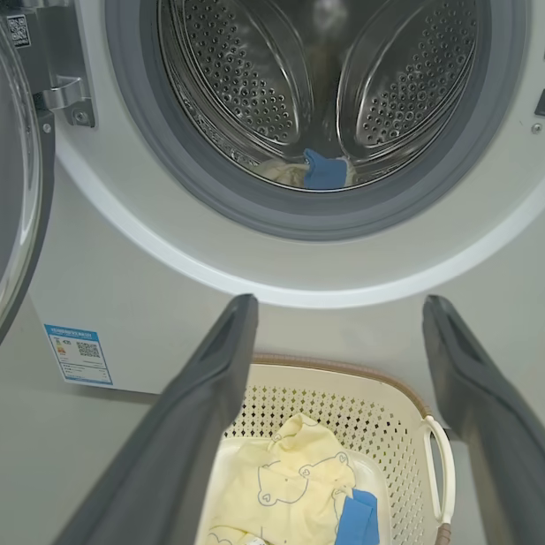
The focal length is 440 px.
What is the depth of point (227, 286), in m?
0.465
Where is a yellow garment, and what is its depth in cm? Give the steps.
Pixel: (290, 485)
Edges: (228, 481), (342, 512)
Size in pixels = sqrt((342 - 228)**2 + (512 - 481)**2) = 118 px
Real size ~ 13.3 cm
Distance from the camera = focal length * real size / size in pixels = 440 * 13.3 / 118 = 49.6 cm
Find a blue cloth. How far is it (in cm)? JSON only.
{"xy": [325, 177], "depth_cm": 43.9}
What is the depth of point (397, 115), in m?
0.402
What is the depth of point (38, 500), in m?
0.474
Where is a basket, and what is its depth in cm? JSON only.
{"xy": [349, 397], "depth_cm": 53.2}
